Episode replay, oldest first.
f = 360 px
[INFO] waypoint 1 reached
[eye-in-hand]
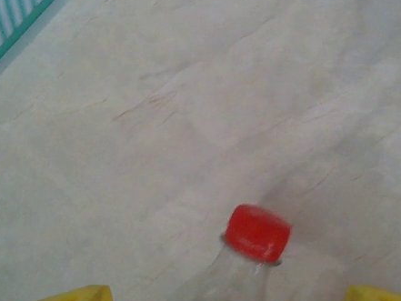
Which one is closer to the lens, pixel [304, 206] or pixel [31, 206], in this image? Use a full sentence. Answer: Of pixel [304, 206] and pixel [31, 206], the one in front from the camera's view is pixel [304, 206].
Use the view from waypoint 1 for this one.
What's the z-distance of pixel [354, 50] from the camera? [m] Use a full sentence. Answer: Pixel [354, 50] has a depth from the camera of 0.185 m.
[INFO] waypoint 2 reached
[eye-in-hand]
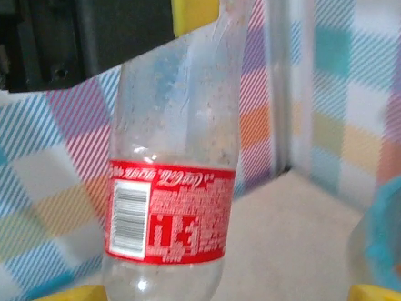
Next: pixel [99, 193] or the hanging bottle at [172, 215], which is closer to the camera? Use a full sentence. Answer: Between pixel [99, 193] and the hanging bottle at [172, 215], the one closer to the camera is the hanging bottle at [172, 215].
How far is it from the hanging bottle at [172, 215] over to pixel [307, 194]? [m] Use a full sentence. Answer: Pixel [307, 194] lies at a distance from the hanging bottle at [172, 215] of about 0.670 m.
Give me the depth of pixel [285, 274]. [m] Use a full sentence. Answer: From the lens, pixel [285, 274] is about 0.605 m away.
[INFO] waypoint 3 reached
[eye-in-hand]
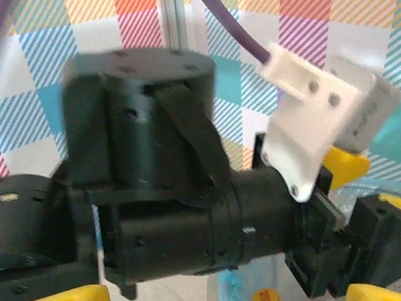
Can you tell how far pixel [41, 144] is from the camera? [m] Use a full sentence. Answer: Judging by eye, pixel [41, 144] is 0.657 m from the camera.
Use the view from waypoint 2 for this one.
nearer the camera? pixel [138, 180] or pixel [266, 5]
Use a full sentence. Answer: Measured from the camera, the closer of pixel [138, 180] and pixel [266, 5] is pixel [138, 180].
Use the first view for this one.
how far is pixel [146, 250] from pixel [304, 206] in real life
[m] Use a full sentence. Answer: In the real scene, pixel [304, 206] and pixel [146, 250] are separated by 0.106 m, point to point.
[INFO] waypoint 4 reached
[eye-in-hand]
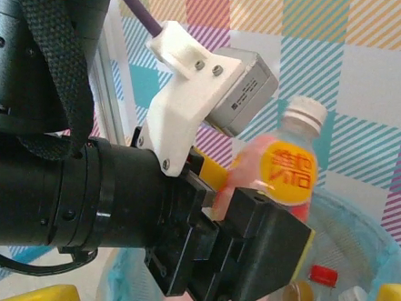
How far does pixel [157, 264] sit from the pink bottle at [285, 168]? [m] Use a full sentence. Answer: A string stretched from the pink bottle at [285, 168] to pixel [157, 264] would measure 0.093 m.
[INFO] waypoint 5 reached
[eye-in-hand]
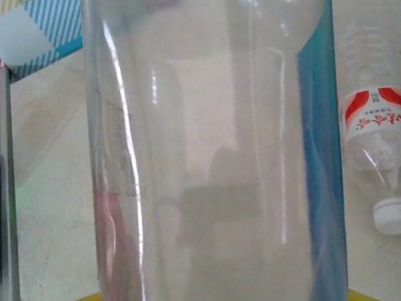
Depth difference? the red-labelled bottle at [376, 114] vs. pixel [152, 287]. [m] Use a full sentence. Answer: The range offset of the red-labelled bottle at [376, 114] beyond pixel [152, 287] is 0.234 m.
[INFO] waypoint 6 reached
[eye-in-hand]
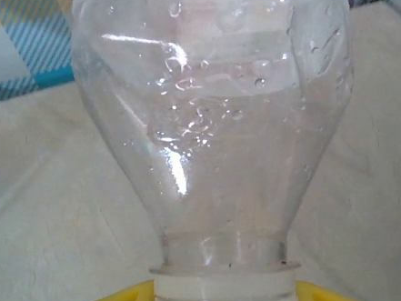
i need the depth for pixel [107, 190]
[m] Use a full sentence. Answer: The z-distance from the camera to pixel [107, 190] is 0.425 m.
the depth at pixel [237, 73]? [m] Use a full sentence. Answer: Looking through the camera, pixel [237, 73] is about 0.083 m away.
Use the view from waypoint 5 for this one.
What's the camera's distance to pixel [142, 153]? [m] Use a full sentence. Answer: Pixel [142, 153] sits 0.064 m from the camera.
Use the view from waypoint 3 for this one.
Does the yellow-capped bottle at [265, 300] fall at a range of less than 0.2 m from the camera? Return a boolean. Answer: false
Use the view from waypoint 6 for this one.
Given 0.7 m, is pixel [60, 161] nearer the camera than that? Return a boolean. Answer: true
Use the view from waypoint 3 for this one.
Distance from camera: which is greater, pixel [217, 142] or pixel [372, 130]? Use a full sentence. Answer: Given pixel [217, 142] and pixel [372, 130], the farther one from the lens is pixel [372, 130].
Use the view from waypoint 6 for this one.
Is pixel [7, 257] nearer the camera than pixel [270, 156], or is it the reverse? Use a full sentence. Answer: When pixel [7, 257] and pixel [270, 156] are compared by distance to the camera, the closer is pixel [270, 156].
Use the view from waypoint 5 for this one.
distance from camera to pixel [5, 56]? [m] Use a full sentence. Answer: The distance between the camera and pixel [5, 56] comes out to 0.652 m.
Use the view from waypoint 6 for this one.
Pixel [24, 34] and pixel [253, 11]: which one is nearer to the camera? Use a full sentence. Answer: Between pixel [24, 34] and pixel [253, 11], the one closer to the camera is pixel [253, 11].
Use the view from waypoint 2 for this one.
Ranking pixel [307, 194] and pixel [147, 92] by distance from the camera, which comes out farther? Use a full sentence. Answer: Comparing pixel [147, 92] and pixel [307, 194], the more distant object is pixel [307, 194].
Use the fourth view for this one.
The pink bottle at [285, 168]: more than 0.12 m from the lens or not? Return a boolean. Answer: true
